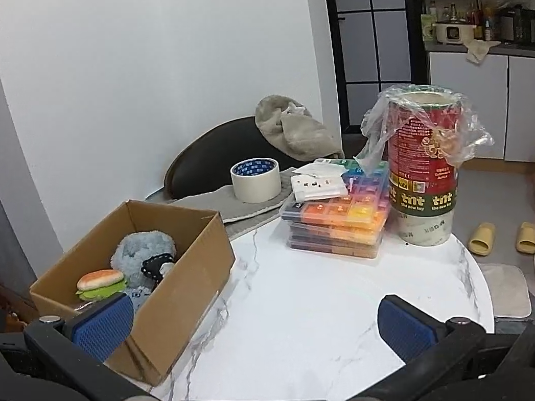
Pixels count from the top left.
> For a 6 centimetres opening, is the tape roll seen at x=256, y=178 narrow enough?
no
